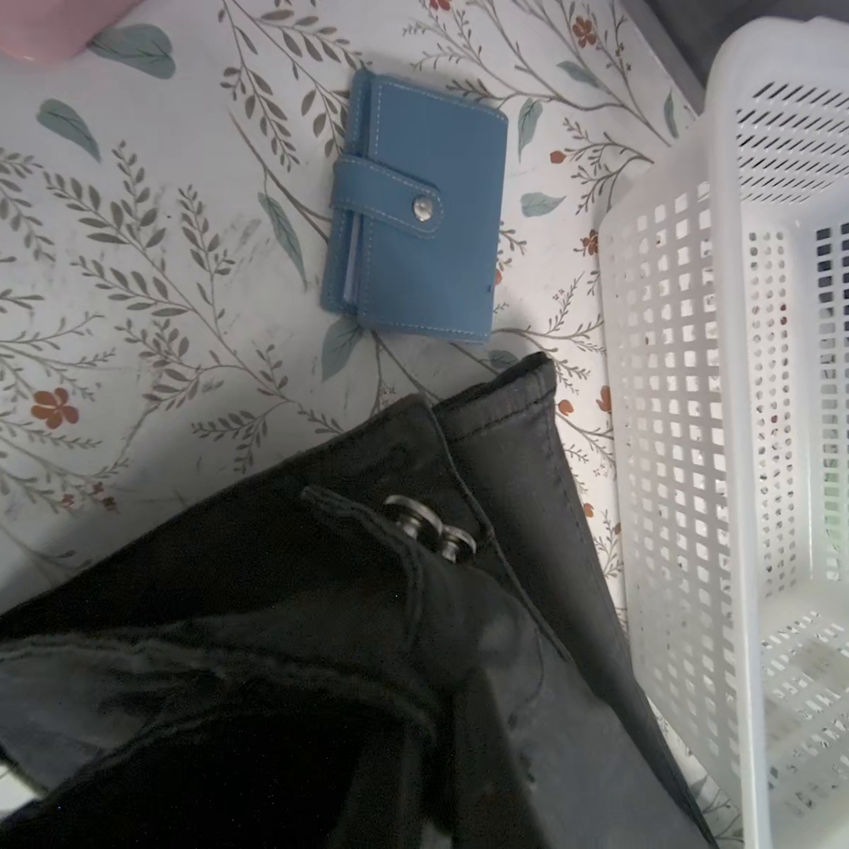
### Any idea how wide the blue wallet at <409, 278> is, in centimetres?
~8.0 centimetres.

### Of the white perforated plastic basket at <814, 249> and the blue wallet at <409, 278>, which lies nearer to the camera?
The blue wallet.

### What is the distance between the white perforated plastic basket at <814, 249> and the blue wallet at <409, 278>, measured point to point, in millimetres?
~313 millimetres.

